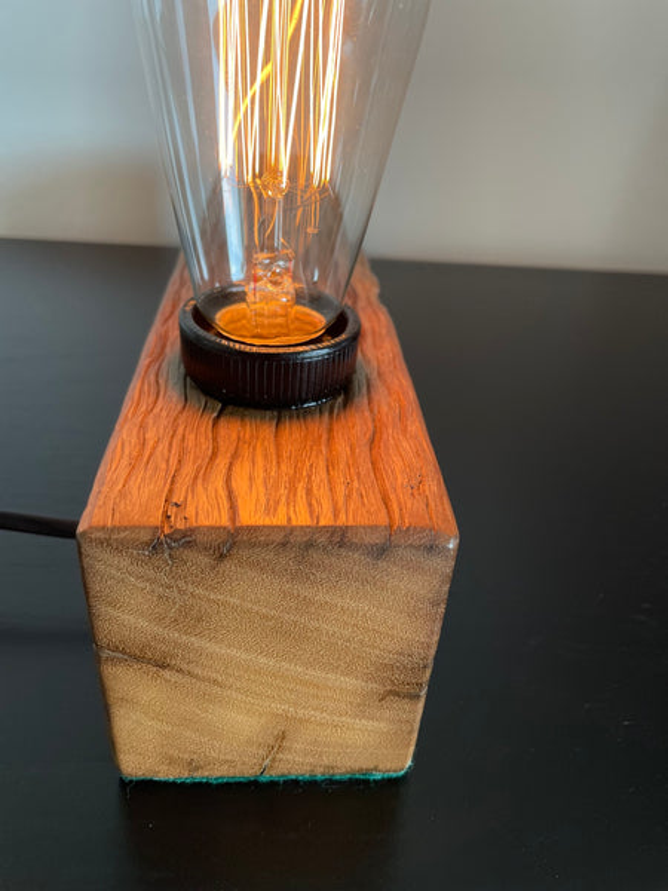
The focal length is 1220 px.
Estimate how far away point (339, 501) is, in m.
0.339
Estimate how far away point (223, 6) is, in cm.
36.7
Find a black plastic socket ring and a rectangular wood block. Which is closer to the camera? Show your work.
Black plastic socket ring: pixel (269, 363), depth ≈ 37.4 cm
Rectangular wood block: pixel (269, 568), depth ≈ 33.1 cm
Compare the depths: 33.1 < 37.4
Closer: rectangular wood block
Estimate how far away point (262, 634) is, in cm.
34.2
